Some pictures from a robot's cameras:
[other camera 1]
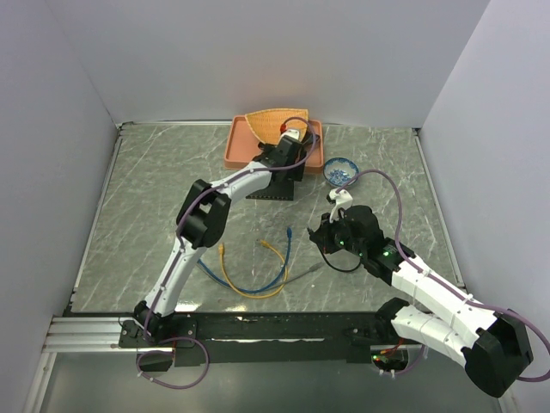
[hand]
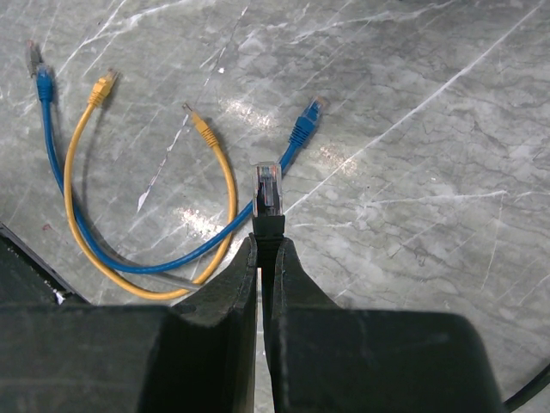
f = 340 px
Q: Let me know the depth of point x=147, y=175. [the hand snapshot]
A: 31.8 cm
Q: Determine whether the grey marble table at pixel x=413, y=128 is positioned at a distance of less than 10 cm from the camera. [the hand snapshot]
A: No
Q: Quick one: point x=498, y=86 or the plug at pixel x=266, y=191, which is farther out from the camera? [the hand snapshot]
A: Point x=498, y=86
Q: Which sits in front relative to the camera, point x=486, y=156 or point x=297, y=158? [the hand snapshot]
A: Point x=486, y=156
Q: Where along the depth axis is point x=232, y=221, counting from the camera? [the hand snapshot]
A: 28.3 cm
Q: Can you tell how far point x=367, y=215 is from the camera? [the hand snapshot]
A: 25.4 cm
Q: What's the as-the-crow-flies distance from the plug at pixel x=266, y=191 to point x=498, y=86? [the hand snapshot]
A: 20.1 cm
